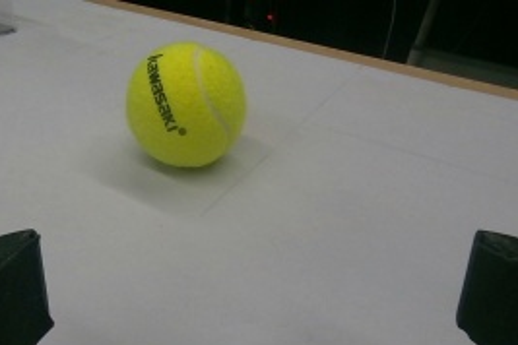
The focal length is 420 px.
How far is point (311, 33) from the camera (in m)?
1.56
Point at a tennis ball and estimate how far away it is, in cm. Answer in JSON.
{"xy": [187, 94], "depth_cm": 19.9}
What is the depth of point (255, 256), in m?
0.19
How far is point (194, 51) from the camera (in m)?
0.21
